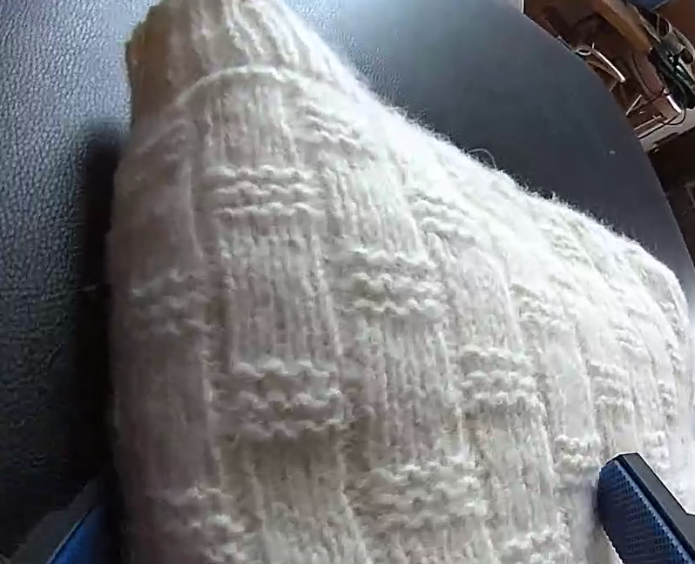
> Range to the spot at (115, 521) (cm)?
9.9
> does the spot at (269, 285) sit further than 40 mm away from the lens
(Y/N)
Y
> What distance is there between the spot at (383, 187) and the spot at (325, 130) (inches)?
0.7
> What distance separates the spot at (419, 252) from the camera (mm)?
102
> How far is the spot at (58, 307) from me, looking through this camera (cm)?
12.9
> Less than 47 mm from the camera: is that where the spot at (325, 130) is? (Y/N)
N
